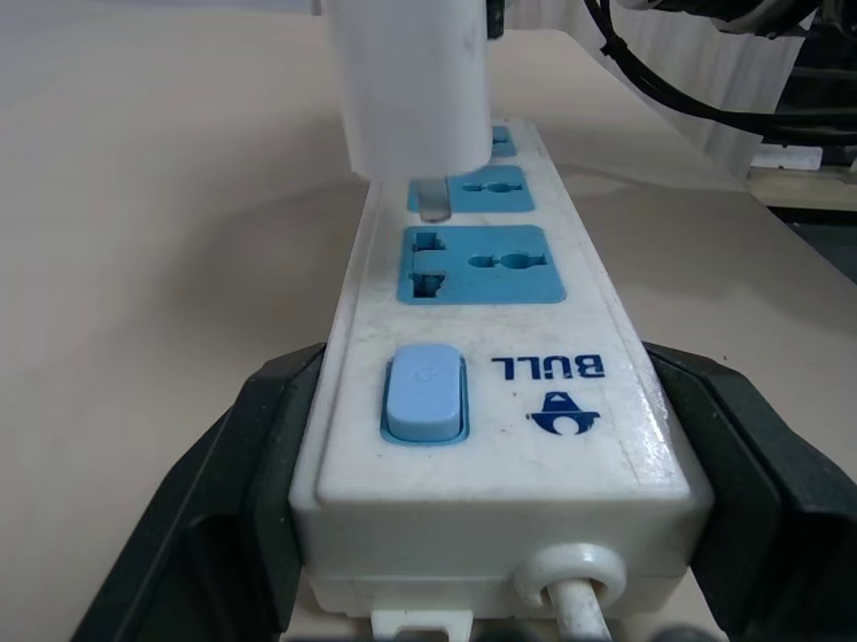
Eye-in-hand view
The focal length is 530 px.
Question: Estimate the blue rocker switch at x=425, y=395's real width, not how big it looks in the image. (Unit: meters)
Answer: Roughly 0.012 m.

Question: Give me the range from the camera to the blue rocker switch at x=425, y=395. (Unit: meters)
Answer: Roughly 0.077 m.

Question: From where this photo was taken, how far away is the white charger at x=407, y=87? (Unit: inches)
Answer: Roughly 2.9 in.

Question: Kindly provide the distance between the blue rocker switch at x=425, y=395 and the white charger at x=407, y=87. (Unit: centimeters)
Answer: Roughly 4.4 cm.

